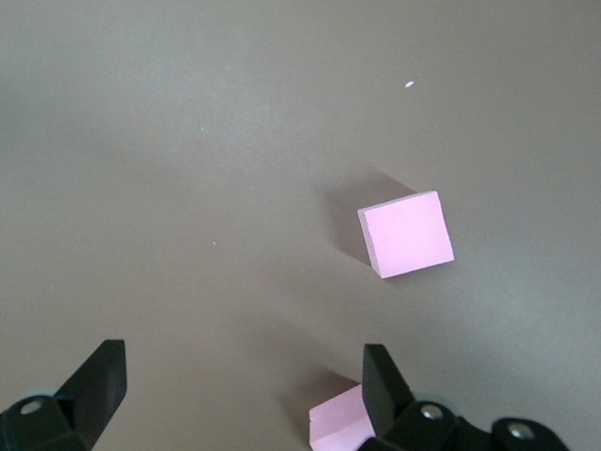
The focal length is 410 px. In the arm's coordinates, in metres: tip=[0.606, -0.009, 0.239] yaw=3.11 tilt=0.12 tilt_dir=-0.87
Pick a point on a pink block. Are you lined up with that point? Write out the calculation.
Pink block: pixel (407, 239)
Going straight down, the gripper lands at: (280, 274)
Gap right in the image ≈ 0.110 m
Gap up in the image ≈ 0.037 m
Image right, in the arm's axes = (cos(yaw), sin(yaw)) = (cos(3.11), sin(3.11)) = (-1.000, 0.032)
Image up, in the arm's axes = (-sin(yaw), cos(yaw)) = (-0.032, -1.000)
Move = gap right * image right + gap up * image up = 0.110 * (-1.000, 0.032) + 0.037 * (-0.032, -1.000) = (-0.111, -0.033) m
New position = tip + move = (0.606, -0.009) + (-0.111, -0.033) = (0.495, -0.042) m
Length of the move = sqrt((-0.111)^2 + (-0.033)^2) = 0.116 m
Lined up (within 0.02 m)? 0.116 >= 0.02, so no
